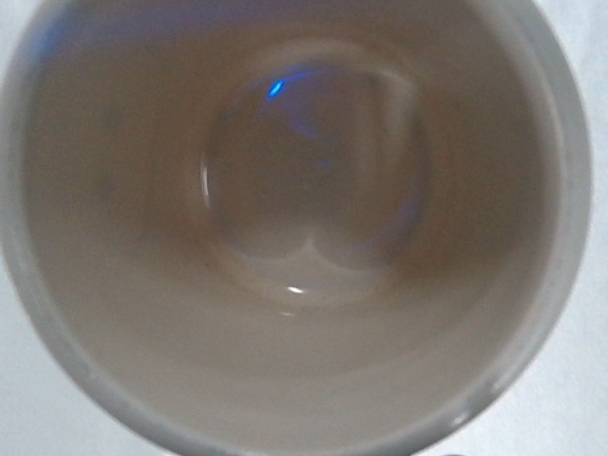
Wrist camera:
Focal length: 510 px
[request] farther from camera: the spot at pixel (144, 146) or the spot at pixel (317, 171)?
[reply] The spot at pixel (317, 171).
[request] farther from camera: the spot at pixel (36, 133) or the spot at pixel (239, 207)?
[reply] The spot at pixel (239, 207).
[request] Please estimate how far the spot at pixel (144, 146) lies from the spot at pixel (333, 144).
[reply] I get 58 millimeters.
